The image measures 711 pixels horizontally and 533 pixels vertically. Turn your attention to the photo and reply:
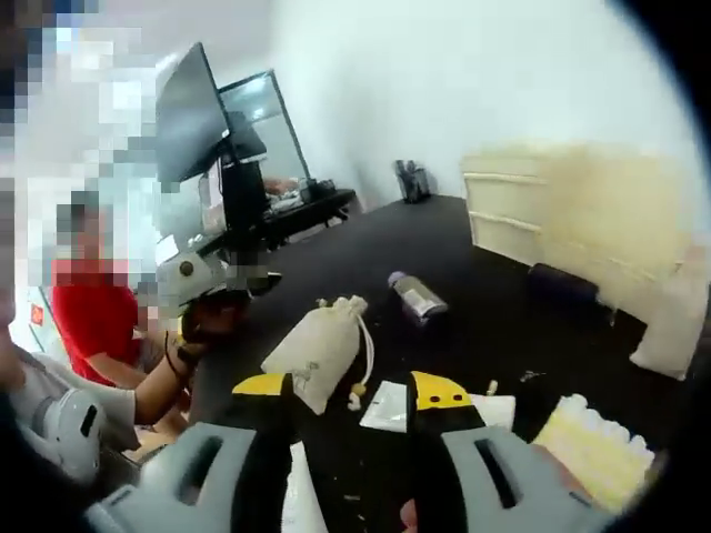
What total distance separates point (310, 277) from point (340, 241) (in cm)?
15.9

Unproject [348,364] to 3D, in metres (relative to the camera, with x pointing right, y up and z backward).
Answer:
(-0.005, -0.090, -0.201)

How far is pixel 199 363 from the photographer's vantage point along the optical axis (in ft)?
0.927

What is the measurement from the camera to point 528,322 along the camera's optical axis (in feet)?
0.588

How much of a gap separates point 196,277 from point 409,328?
0.279 m

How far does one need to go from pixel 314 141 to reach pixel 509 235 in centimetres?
172.0

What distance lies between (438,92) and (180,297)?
0.695 metres

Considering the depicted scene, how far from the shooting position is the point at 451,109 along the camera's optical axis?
0.455 meters

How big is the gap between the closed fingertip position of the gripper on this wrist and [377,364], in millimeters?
91

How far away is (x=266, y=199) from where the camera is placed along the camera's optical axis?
3.911ft

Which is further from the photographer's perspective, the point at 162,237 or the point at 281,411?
the point at 162,237

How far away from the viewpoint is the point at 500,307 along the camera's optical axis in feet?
0.701

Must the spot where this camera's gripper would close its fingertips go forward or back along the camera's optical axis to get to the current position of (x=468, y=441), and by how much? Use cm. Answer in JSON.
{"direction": "back", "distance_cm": 8.0}

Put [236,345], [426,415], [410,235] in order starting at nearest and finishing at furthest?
1. [426,415]
2. [236,345]
3. [410,235]

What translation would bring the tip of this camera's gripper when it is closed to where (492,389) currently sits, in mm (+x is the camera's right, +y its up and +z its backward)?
(90, -34, -4)

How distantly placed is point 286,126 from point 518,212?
2460 mm

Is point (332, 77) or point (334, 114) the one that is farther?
point (334, 114)

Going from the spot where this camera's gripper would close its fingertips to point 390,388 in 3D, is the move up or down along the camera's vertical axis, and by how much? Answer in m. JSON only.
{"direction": "down", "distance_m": 0.047}

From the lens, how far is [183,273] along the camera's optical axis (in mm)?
255

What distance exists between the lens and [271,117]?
198.0cm

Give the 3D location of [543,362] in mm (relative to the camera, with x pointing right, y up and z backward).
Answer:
(159, -81, -135)

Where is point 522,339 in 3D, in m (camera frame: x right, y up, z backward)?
(0.155, -0.067, -0.167)

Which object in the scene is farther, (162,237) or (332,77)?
(162,237)

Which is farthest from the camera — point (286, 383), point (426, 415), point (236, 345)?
point (236, 345)

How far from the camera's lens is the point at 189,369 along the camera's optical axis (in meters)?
0.291

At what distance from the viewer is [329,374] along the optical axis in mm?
184

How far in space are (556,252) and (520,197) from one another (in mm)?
79
